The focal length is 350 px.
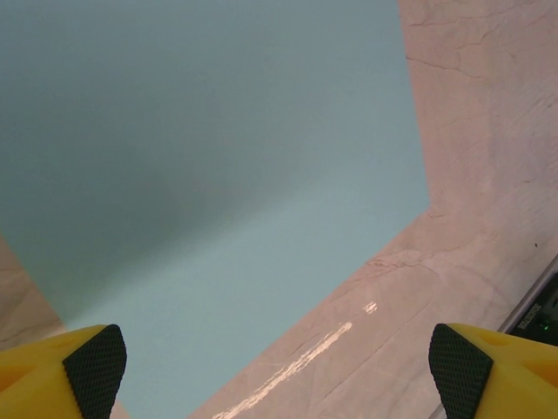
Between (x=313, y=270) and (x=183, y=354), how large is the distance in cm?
6.7

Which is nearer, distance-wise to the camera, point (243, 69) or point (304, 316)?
point (243, 69)

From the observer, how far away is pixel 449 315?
9.89 inches

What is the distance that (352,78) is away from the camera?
0.161 metres

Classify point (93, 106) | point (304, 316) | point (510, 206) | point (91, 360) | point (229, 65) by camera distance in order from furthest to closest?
point (510, 206) → point (304, 316) → point (229, 65) → point (93, 106) → point (91, 360)

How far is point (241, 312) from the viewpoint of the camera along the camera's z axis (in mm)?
140

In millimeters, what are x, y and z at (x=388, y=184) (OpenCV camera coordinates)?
(59, -14, 188)

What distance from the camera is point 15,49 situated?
8.7 centimetres

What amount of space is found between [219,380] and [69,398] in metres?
0.077

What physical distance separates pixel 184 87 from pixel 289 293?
0.309 ft

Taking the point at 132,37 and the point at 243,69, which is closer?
the point at 132,37

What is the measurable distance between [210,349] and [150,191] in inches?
2.58

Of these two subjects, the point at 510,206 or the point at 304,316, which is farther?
the point at 510,206

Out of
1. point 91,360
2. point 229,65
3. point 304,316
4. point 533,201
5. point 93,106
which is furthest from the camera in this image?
point 533,201

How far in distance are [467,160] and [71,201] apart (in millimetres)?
236

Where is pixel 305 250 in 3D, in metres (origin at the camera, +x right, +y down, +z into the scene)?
(0.012, 0.019, 0.157)

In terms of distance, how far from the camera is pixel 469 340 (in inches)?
3.01

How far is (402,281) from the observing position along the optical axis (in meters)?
0.208

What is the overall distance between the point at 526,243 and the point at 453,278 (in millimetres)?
137

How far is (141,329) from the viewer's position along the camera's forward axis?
0.379 feet

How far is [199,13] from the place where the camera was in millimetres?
114

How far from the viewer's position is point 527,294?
349 millimetres

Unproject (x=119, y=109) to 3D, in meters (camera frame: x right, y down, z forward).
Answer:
(-0.048, -0.030, 0.103)
